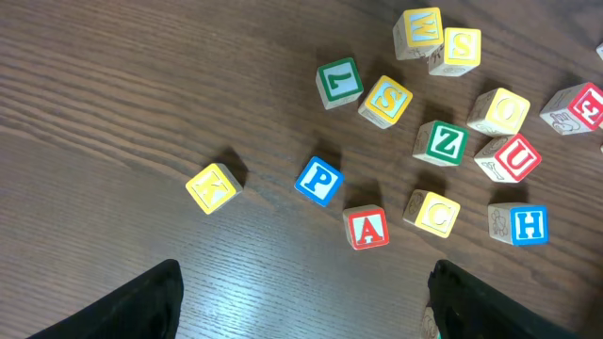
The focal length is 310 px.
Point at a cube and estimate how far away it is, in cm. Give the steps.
Position in the image: (443, 137)
Opposite edges: (434, 164), (446, 123)
Size in the image = sqrt((446 - 434)**2 + (164 - 123)**2) = 43 px
Physical size ~ 3.4 cm
Depth = focal length * physical size / size in the image = 310 * 3.4 / 43 = 24.5 cm
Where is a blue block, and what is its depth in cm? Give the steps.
Position in the image: (318, 183)
Opposite edges: (304, 171), (336, 192)
Size in the image = sqrt((336 - 304)**2 + (192 - 171)**2) = 38 px
Physical size ~ 3.0 cm
Depth = focal length * physical size / size in the image = 310 * 3.0 / 38 = 24.5 cm
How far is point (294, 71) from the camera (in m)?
0.273
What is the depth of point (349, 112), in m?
0.274
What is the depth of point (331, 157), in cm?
27.3
